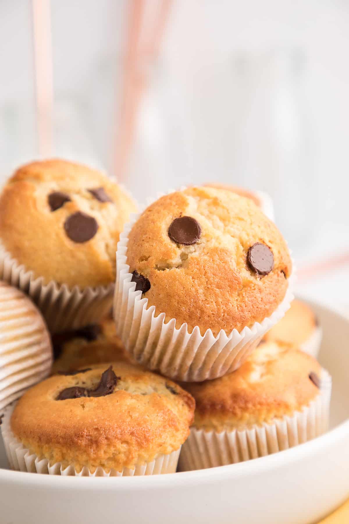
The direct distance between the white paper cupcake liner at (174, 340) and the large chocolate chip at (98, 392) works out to 3.3 cm.
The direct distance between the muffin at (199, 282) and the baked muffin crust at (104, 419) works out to 5.8 cm.
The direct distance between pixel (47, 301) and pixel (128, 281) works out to 5.4 cm.
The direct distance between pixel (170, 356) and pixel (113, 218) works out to 6.9 cm.
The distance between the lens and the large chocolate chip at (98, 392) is 27.3 cm.
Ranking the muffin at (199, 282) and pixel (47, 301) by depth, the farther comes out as pixel (47, 301).
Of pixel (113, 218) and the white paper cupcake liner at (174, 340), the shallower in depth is the white paper cupcake liner at (174, 340).
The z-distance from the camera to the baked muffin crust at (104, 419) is 25.8 cm.
